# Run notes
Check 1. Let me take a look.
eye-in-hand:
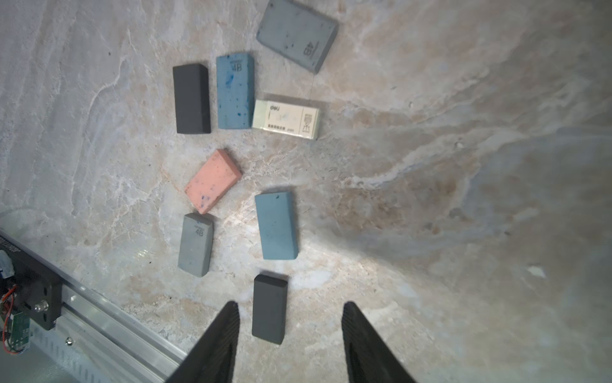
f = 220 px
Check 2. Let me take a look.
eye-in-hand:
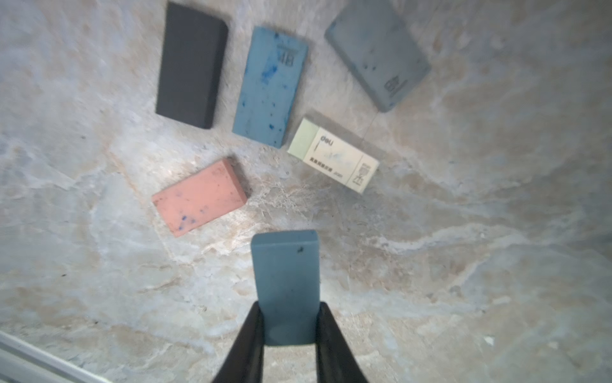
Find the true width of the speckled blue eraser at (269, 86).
25 millimeters
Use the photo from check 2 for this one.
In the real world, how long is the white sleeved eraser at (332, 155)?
42 millimeters
